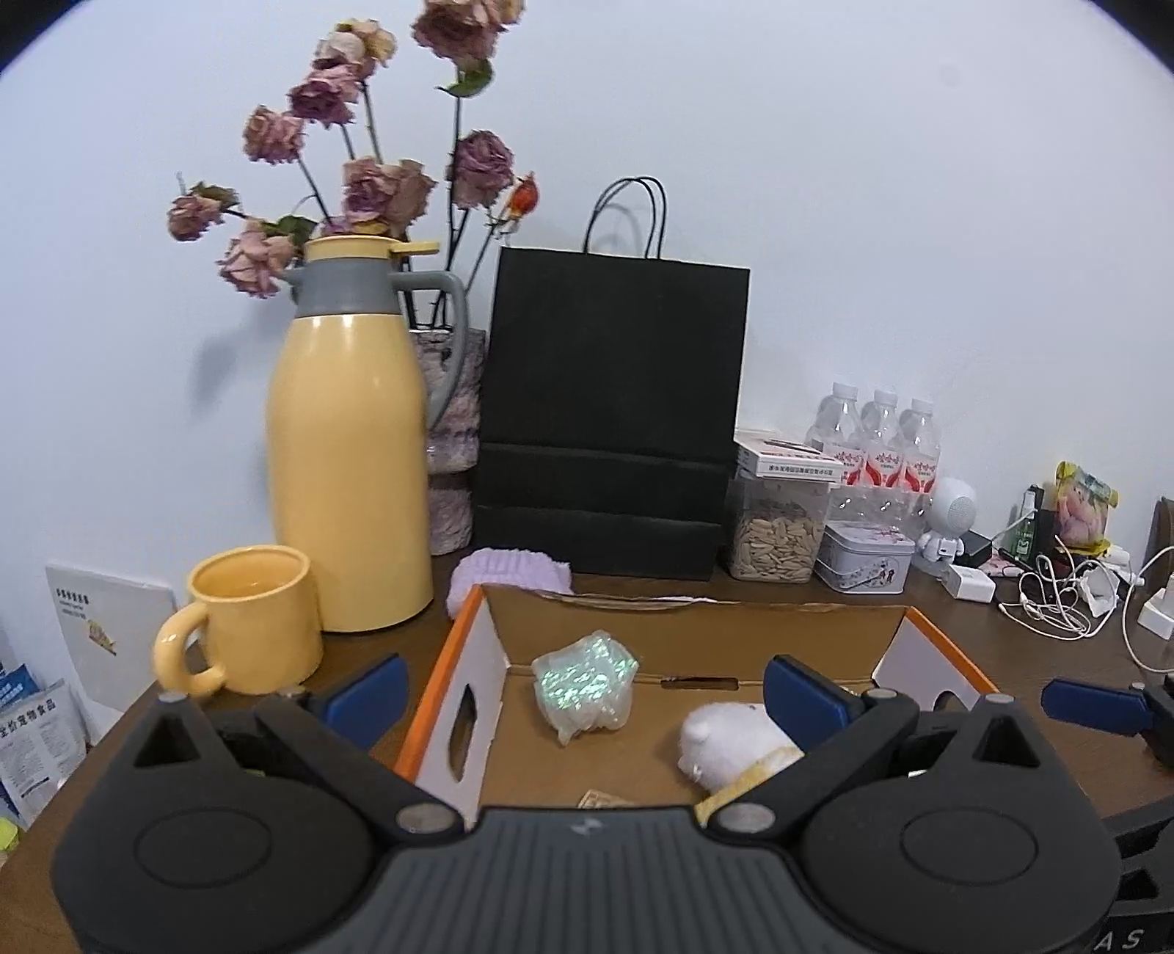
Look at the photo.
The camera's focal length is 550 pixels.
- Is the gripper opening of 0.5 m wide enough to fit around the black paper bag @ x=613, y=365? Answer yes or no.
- yes
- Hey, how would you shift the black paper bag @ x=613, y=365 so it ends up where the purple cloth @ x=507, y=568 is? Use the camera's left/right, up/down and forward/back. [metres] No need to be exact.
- left 0.09 m / down 0.19 m / back 0.08 m
